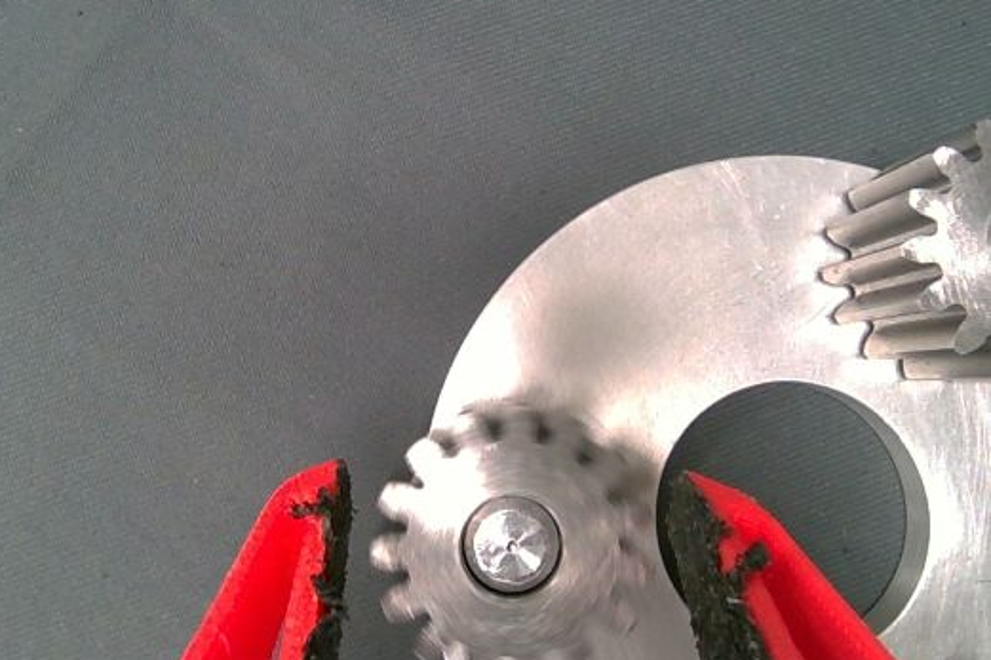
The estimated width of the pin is 15 mm.
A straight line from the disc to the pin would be 57 mm long.
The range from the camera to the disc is 137 mm.
